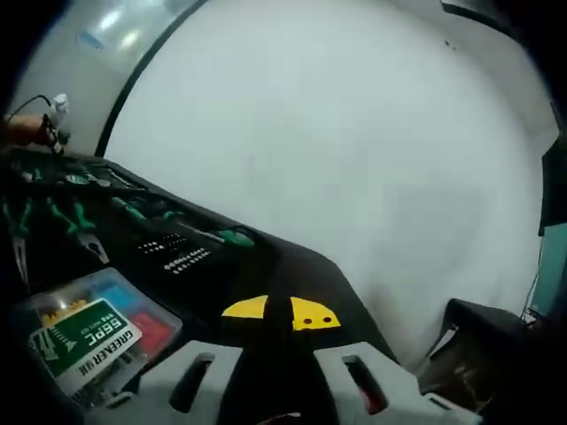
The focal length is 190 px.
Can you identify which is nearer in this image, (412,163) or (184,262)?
(184,262)

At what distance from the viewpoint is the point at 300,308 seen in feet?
0.294

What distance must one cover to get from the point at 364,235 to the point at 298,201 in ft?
0.803

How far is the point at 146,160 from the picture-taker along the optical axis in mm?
615

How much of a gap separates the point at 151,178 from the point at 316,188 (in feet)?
2.084

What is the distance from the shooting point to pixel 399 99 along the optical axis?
1.697 ft

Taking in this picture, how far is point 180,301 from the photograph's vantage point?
10.7cm

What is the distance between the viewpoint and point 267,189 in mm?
582

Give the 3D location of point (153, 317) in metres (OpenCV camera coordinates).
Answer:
(-0.076, 0.063, 0.079)

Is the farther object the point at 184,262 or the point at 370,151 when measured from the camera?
the point at 370,151

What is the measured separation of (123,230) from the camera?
149 mm

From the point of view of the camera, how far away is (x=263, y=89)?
562mm

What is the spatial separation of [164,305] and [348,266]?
1.900 ft

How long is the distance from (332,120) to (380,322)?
779mm

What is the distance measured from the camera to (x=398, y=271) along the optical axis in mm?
562

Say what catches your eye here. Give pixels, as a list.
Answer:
- toolbox tray (53, 257)
- green label (89, 341)

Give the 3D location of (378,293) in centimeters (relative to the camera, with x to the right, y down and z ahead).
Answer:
(35.6, 29.7, 57.2)

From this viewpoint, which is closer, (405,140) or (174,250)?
(174,250)
